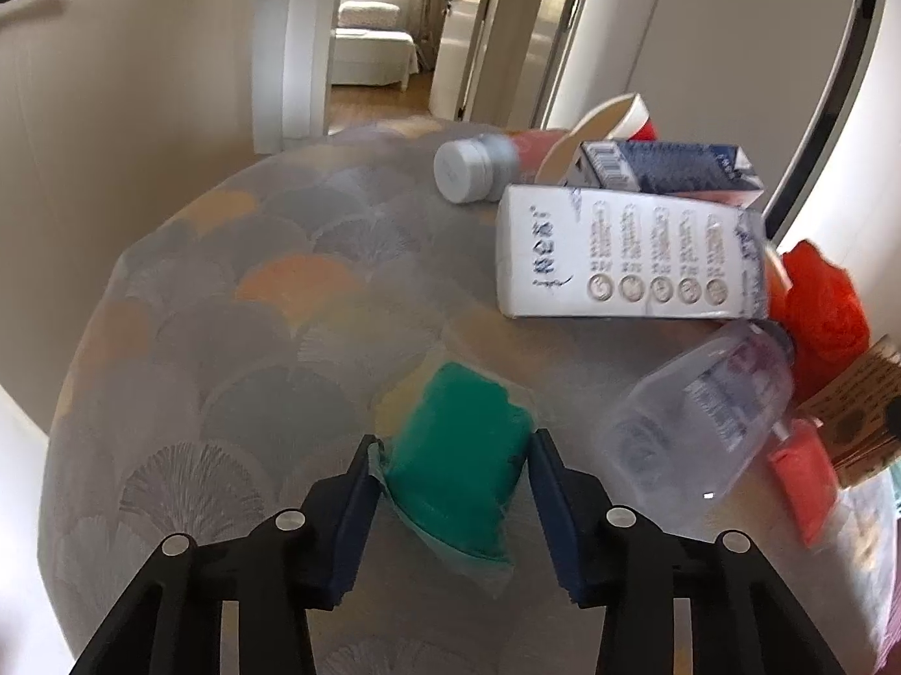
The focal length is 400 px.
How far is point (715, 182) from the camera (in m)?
0.191
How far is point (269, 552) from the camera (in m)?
0.064
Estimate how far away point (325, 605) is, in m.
0.062
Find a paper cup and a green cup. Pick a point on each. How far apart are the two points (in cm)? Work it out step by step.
Paper cup: pixel (607, 122), depth: about 19.0 cm
Green cup: pixel (458, 460), depth: about 11.0 cm
Offset across the image: about 17.9 cm
Depth offset = 19.0 - 11.0 = 8.0 cm
Distance = sqrt(offset across the image^2 + depth offset^2) = sqrt(17.9^2 + 8.0^2) = 19.6 cm
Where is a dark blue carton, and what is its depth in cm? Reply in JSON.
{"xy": [665, 165], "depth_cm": 18.8}
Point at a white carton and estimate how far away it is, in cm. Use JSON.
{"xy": [626, 253], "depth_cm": 15.7}
